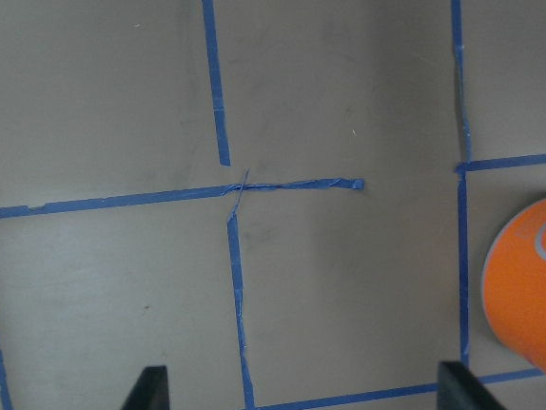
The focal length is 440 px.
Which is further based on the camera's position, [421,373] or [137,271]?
[421,373]

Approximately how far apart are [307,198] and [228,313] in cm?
14.4

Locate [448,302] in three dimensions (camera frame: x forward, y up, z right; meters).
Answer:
(0.473, -0.106, 0.189)

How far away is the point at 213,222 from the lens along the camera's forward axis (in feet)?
1.432

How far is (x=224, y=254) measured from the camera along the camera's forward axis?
1.451 feet

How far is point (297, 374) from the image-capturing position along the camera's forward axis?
469mm

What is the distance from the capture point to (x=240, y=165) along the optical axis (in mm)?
431

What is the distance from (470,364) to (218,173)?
34.8cm

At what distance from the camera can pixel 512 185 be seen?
460 millimetres

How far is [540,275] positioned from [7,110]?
19.71 inches

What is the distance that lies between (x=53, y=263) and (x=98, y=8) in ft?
0.801

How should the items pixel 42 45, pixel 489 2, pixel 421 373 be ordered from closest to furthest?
pixel 42 45 → pixel 489 2 → pixel 421 373

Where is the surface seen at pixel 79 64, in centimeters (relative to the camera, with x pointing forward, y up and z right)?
(40.3, 12.9, -17.7)

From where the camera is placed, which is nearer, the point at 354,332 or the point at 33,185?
the point at 33,185

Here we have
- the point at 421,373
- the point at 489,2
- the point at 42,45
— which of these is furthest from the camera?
the point at 421,373

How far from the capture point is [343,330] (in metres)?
0.466

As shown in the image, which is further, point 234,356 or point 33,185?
point 234,356

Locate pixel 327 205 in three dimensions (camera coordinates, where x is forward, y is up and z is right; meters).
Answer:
(0.445, -0.001, 0.055)

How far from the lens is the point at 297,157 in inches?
17.12

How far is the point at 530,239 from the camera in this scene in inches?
16.21

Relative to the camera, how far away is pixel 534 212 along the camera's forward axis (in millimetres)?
434

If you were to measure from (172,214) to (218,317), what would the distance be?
0.381 feet

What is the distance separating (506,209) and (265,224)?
0.254 metres
